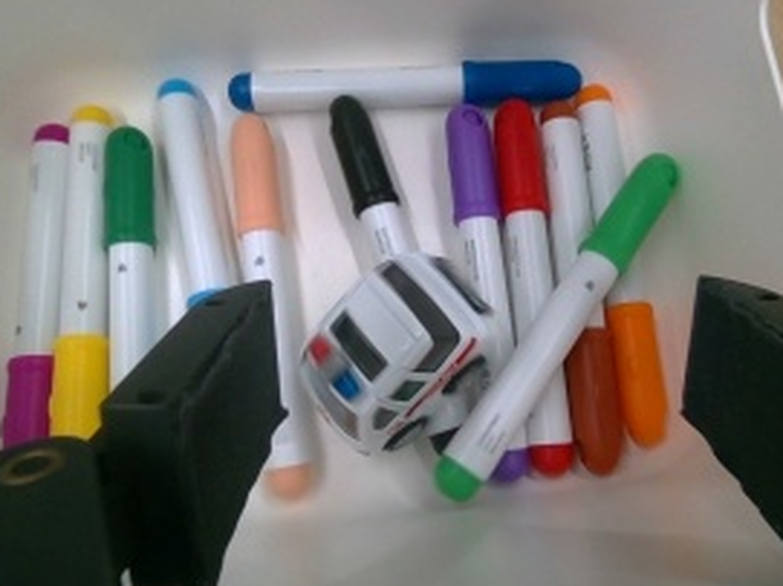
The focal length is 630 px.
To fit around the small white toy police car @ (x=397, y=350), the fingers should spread 5.8 cm.
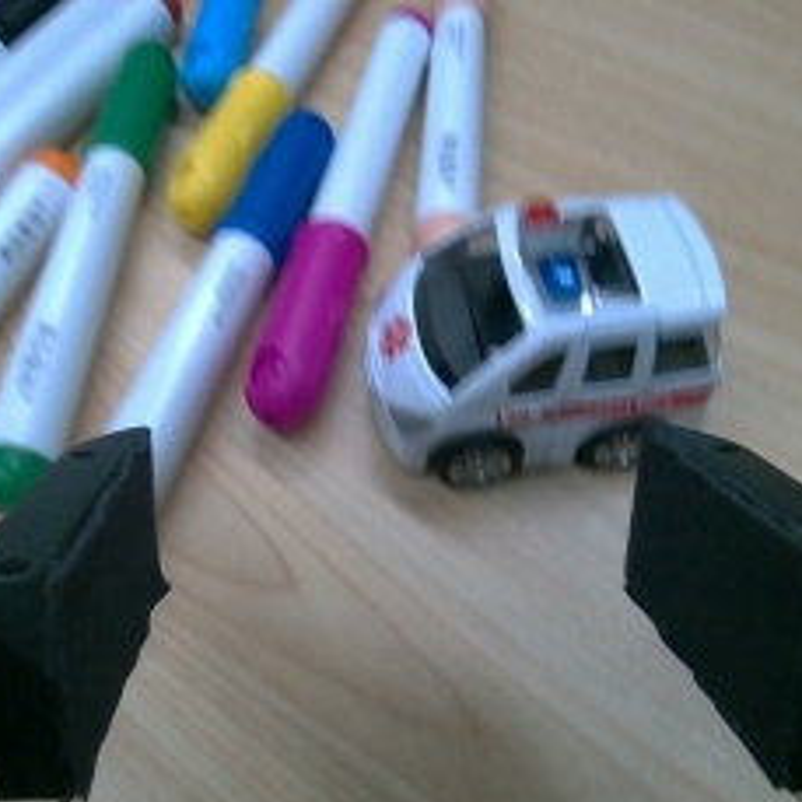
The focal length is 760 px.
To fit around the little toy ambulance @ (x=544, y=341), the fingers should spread 6.1 cm.
